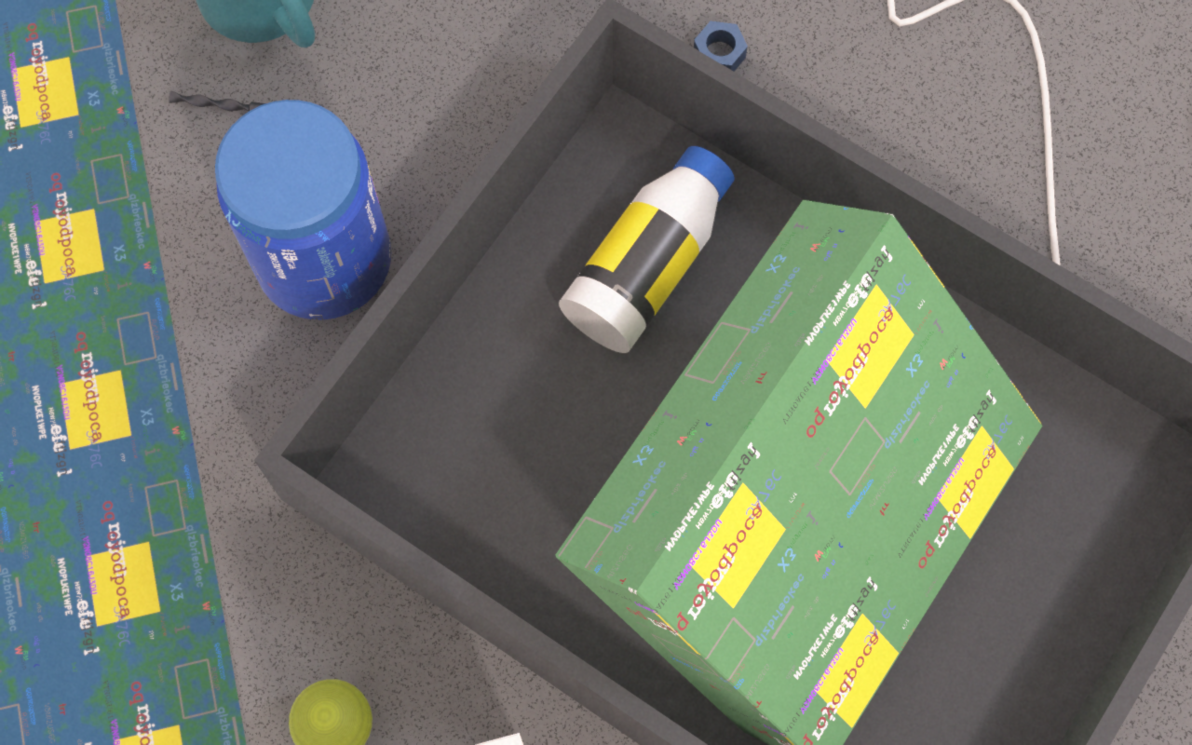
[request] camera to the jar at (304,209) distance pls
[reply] Depth: 33.0 inches.
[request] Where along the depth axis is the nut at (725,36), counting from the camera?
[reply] I'd say 39.1 inches.
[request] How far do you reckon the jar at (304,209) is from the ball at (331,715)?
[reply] Straight line: 9.4 inches.
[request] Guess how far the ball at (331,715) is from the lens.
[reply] 33.3 inches from the camera.
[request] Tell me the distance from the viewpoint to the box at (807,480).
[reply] Somewhere near 31.1 inches.
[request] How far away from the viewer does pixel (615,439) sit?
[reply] 36.4 inches from the camera.
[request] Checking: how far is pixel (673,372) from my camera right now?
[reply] Close to 36.9 inches.
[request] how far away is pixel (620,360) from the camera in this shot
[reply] Somewhere near 37.0 inches.
